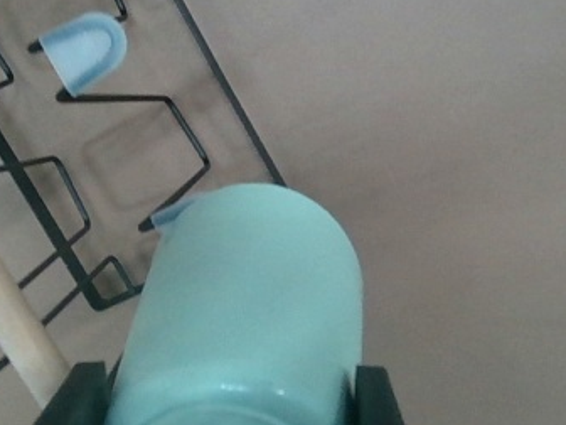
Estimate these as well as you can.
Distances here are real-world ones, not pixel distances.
What distance is there between pixel (196, 157) and pixel (512, 309)? 19.5 centimeters
So is pixel (512, 309) further from the camera than 53 centimeters, would you say? Yes or no? no
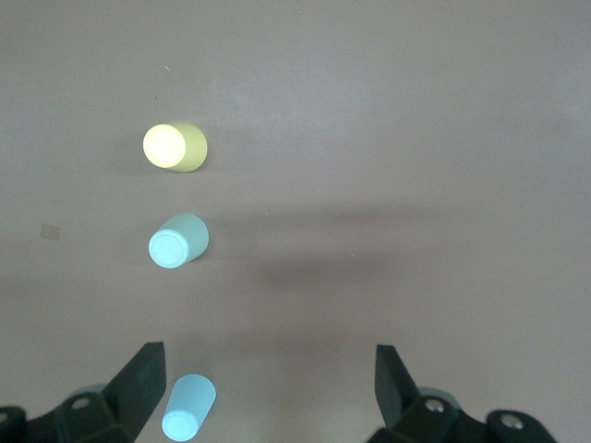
What distance is there between pixel (395, 81) and pixel (132, 198)? 44.5 centimeters
So is pixel (266, 233) further from the camera than 90 centimeters, would you say? Yes or no? no
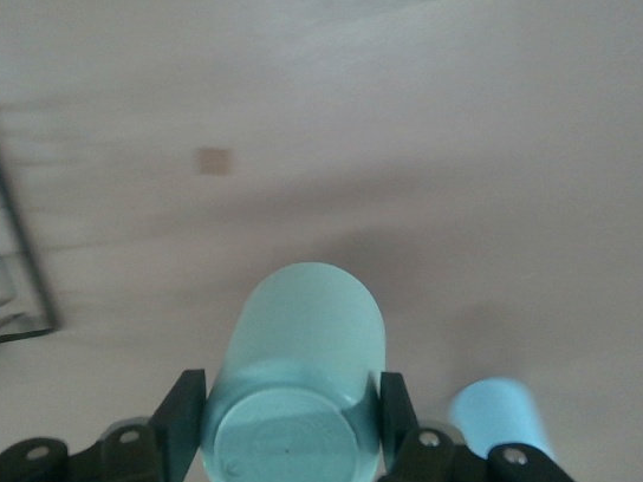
What distance is there between pixel (554, 390) and pixel (298, 268)? 36.3 centimeters
So is pixel (157, 367) further from the camera than 20 centimeters, would you say? Yes or no? yes
